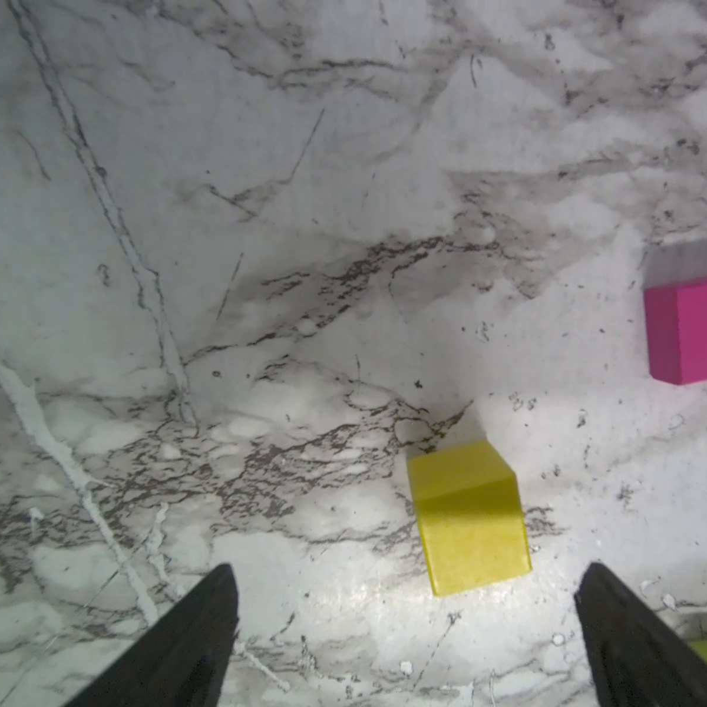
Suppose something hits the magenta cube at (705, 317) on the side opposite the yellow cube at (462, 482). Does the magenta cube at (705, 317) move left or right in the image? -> left
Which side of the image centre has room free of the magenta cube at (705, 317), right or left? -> left
